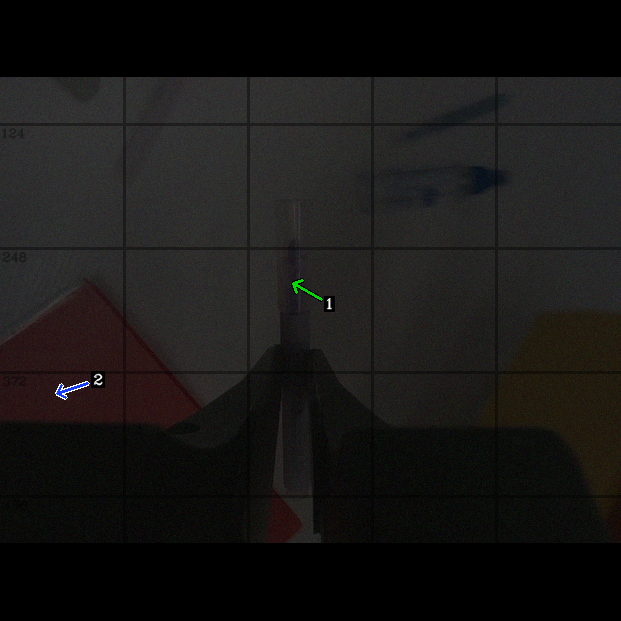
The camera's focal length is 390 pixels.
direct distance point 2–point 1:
0.194 m
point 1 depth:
0.139 m
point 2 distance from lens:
0.241 m
